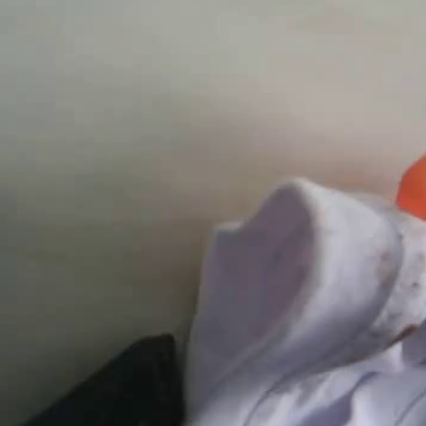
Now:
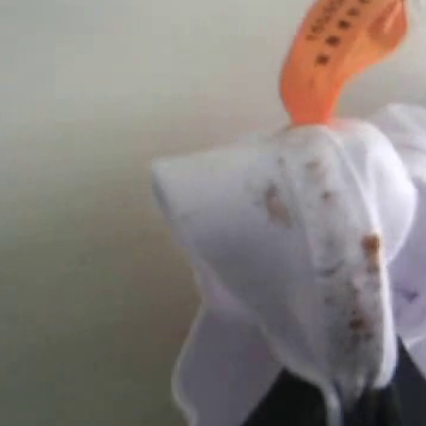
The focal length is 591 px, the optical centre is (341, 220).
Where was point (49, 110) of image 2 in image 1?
[339, 160]
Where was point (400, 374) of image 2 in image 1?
on the gripper
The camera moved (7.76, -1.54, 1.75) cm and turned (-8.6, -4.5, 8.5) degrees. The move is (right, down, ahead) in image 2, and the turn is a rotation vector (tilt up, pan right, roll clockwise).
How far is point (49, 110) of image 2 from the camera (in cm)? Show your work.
Same point in image 1: (339, 160)
Lens distortion: small
Corrected for the turn = (339, 160) rotated by (8.6, 4.5, -8.5) degrees = (370, 66)
Disparity in x = 370 - 49 = 321 px
Pixels from centre = 370 - 341 = 29 px
Depth = (focal length × move right - pixels from centre × move ahead) / disparity = (591 × 7.76 - 29 × 1.75) / 321 = (4586.16 - 50.75) / 321 = 4535.41 / 321 = 14.1 cm
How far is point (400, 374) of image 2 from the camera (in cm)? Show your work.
Same point in image 1: it moves with the camera, so can't triangulate
Depth ≈ 9.6 cm
